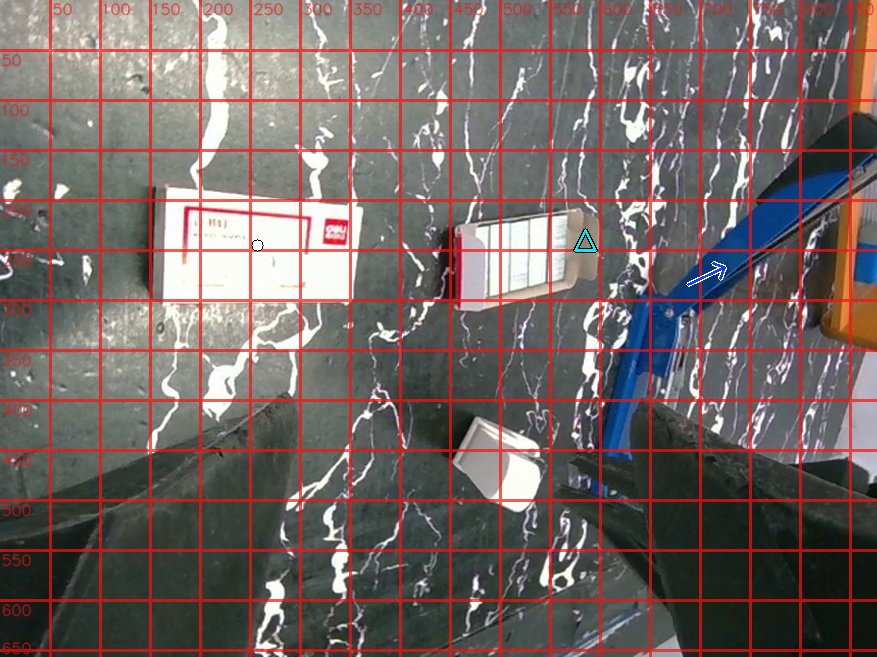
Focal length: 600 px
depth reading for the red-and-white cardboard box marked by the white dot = 0.20 m
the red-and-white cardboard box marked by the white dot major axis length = 0.07 m
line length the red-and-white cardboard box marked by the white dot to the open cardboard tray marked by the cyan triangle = 0.17 m
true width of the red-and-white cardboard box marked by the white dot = 0.04 m
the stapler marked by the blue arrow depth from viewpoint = 0.34 m
